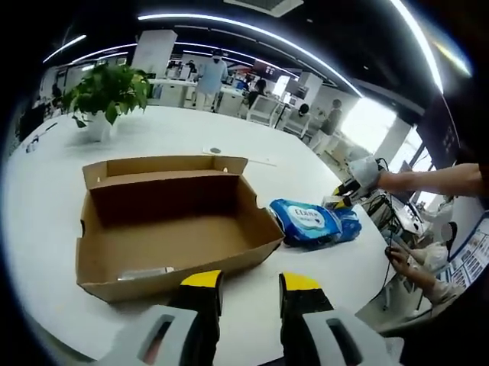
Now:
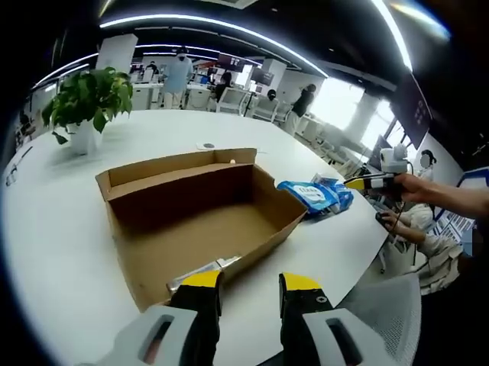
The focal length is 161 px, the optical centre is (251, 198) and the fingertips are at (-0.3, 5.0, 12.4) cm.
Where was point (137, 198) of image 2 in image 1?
[118, 191]
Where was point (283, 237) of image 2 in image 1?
[255, 260]
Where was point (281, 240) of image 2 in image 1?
[254, 263]
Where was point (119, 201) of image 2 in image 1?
[100, 191]
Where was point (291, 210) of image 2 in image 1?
[267, 232]
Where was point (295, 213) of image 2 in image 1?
[270, 236]
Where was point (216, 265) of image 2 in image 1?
[163, 271]
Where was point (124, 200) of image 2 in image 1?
[106, 191]
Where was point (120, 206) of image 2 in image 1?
[100, 196]
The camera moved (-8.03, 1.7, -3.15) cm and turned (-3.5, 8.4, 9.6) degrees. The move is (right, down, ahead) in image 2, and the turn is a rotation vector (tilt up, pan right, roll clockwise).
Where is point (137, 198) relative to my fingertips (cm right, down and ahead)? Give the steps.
Match in image 1: (118, 191)
Lens distortion: too large to triangulate
Depth ≈ 19.2 cm
Right of the camera ≈ -16.7 cm
Down from the camera ≈ 0.0 cm
From the fingertips = (right, down, depth) - fingertips = (-16.7, 0.0, 19.2) - (-0.3, 5.0, 12.4) = (-16.4, -5.0, 6.8) cm
Is that point where the fingertips would close? no
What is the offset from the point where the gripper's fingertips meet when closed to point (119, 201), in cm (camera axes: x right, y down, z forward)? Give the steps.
Match in image 1: (100, 191)
Lens distortion: too large to triangulate
Depth ≈ 16.9 cm
Right of the camera ≈ -18.4 cm
Down from the camera ≈ 0.4 cm
From the fingertips = (right, down, depth) - fingertips = (-18.4, 0.4, 16.9) - (-0.3, 5.0, 12.4) = (-18.1, -4.6, 4.5) cm
Is that point where the fingertips would close? no
